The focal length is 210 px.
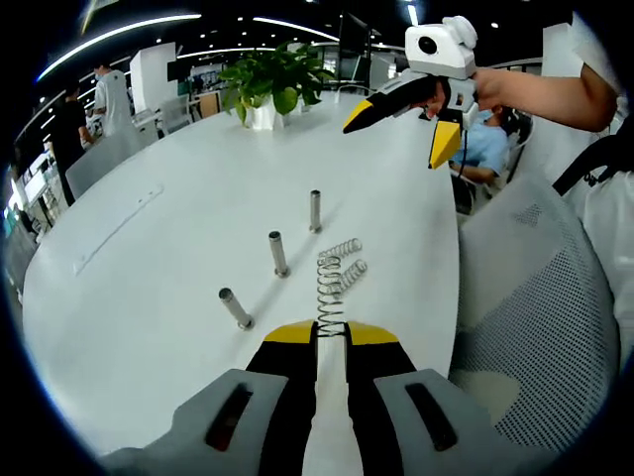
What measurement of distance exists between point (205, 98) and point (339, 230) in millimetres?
4763

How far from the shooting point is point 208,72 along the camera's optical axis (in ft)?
12.338

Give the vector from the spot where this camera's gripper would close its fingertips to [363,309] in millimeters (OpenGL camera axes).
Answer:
(33, -19, -83)

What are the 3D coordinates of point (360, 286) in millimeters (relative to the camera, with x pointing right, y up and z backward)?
(36, -57, -219)

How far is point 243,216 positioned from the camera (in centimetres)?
29.5

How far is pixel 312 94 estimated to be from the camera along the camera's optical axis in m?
0.578

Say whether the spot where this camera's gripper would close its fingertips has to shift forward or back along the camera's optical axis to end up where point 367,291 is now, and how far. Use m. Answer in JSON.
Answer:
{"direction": "forward", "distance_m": 0.099}

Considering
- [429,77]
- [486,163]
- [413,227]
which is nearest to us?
[429,77]

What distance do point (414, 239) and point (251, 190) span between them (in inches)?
10.86

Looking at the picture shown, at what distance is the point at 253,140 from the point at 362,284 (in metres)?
0.520

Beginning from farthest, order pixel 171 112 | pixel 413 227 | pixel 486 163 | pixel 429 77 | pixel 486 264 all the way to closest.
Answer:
1. pixel 171 112
2. pixel 486 163
3. pixel 413 227
4. pixel 486 264
5. pixel 429 77

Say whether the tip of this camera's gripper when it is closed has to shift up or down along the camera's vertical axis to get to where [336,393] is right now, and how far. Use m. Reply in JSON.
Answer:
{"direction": "down", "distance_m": 0.076}

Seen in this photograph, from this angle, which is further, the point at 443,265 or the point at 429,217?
the point at 429,217

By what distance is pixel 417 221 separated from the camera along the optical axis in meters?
0.301

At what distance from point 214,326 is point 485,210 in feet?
1.244

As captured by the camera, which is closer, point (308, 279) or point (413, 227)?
point (308, 279)

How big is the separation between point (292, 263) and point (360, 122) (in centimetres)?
17.9

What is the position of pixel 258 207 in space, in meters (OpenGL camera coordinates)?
(-0.105, 0.038, -0.310)

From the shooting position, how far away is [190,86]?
245.9cm

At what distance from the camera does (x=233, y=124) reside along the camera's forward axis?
709 mm

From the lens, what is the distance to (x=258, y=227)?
27.9cm

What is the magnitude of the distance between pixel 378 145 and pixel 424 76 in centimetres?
36.9

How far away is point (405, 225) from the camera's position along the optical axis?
29.3 cm

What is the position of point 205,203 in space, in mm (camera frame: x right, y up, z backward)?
(-208, 50, -318)

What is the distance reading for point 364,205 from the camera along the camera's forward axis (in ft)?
1.059

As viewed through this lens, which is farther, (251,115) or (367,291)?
(251,115)

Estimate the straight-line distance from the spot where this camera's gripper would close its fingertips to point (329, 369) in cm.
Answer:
7.1
